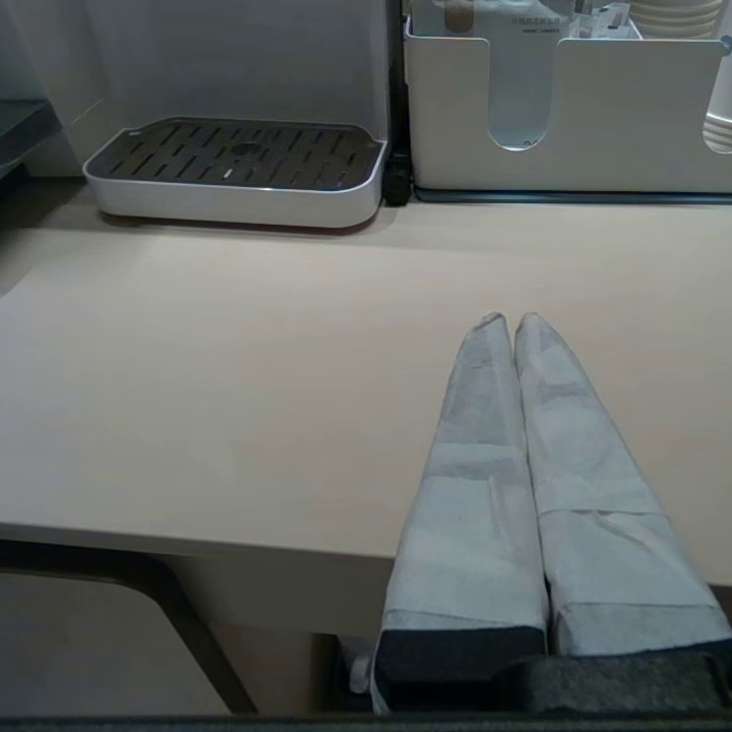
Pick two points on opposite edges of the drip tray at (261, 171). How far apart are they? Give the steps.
Physical size ≈ 19.3 cm
Edges: (87, 163), (380, 178)
Apparent size = √((380 - 87)² + (178 - 163)²) = 293 px
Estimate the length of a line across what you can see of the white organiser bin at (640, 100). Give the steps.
Physical size ≈ 10.0 cm
Edges: (637, 40), (645, 191)
Apparent size = √((645 - 637)² + (191 - 40)²) = 151 px
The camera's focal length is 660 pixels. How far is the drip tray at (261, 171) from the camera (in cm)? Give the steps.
Distance from the camera = focal length × physical size / apparent size = 660 × 19.3 / 293 = 43.5 cm
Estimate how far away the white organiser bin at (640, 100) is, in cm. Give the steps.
Distance from the camera = focal length × physical size / apparent size = 660 × 10.0 / 151 = 43.7 cm
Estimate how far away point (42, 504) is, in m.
0.276
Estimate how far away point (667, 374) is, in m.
0.338
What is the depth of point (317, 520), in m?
0.273
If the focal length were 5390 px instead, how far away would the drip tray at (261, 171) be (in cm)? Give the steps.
Distance from the camera = focal length × physical size / apparent size = 5390 × 19.3 / 293 = 355.0 cm
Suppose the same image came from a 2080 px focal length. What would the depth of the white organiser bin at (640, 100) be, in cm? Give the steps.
Distance from the camera = focal length × physical size / apparent size = 2080 × 10.0 / 151 = 137.7 cm
